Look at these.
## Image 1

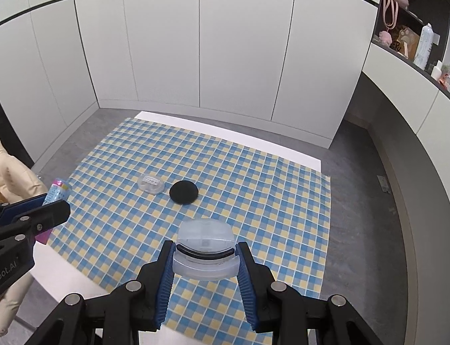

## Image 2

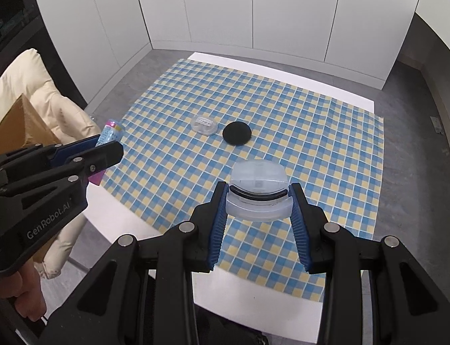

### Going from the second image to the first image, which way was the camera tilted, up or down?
up

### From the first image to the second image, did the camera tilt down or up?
down

